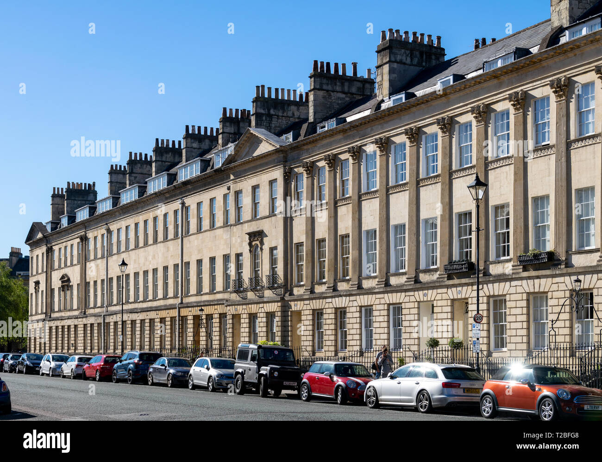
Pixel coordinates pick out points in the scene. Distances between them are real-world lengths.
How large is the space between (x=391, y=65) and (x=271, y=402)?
22974 millimetres

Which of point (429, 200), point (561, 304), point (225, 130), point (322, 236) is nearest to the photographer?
point (561, 304)

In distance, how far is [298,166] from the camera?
51.6 meters

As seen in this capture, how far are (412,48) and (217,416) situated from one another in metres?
30.6

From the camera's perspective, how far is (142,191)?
76.0 metres

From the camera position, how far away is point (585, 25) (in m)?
34.3

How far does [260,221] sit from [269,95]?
9.47 m

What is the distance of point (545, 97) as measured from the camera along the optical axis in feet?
116

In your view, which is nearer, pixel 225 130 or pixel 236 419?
pixel 236 419

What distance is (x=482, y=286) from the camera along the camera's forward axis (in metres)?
37.3

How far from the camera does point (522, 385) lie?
76.7ft

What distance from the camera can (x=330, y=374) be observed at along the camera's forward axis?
31.7 meters

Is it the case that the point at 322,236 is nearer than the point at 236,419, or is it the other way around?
the point at 236,419

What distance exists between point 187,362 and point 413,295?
11.6 m

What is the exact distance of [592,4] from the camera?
120ft

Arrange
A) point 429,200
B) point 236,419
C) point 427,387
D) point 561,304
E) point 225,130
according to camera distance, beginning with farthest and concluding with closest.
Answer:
point 225,130
point 429,200
point 561,304
point 427,387
point 236,419

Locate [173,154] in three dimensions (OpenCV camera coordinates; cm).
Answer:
(-1101, -660, 7700)

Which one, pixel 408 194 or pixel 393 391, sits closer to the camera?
pixel 393 391

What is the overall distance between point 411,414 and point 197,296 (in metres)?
39.0

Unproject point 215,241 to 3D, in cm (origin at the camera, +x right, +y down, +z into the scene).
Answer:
(-582, 74, 6056)

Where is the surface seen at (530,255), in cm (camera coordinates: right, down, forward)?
(899, 95, 3484)

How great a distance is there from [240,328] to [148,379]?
13661 mm

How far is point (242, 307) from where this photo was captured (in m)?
56.2
